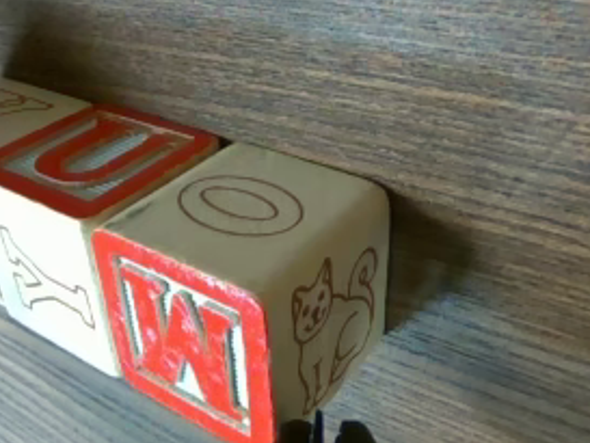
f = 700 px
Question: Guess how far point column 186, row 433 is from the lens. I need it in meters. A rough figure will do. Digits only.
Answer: 0.18

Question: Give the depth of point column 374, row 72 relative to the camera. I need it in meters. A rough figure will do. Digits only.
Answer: 0.09

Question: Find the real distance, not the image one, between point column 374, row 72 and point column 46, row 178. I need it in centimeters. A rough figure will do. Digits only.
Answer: 5

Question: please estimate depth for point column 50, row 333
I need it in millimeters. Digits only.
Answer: 118

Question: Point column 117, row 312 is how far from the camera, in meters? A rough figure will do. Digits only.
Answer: 0.10

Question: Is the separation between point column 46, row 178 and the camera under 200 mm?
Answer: yes

